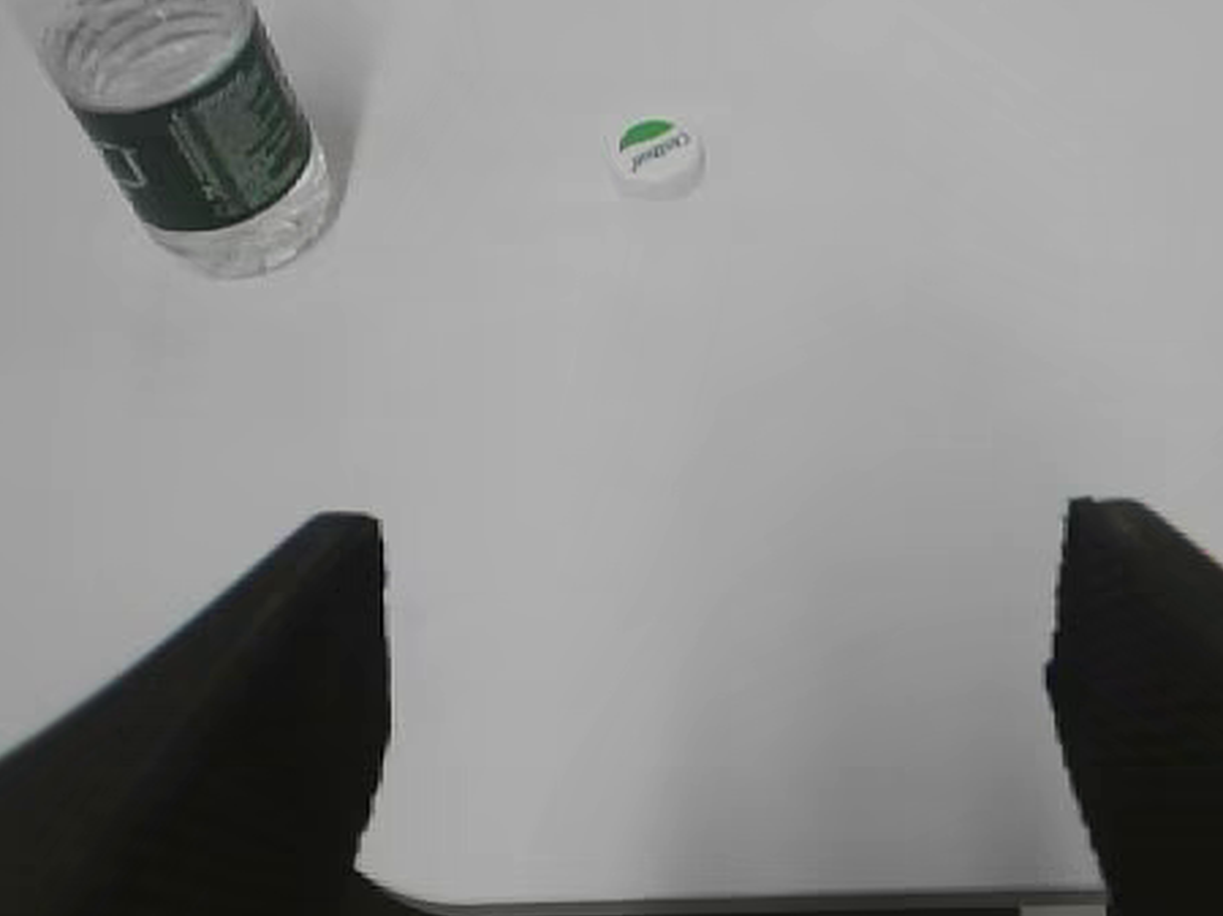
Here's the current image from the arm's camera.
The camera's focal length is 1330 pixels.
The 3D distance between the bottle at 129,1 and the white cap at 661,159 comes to 16.1cm.
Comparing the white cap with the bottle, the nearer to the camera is the bottle.
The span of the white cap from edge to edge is 3.0cm.
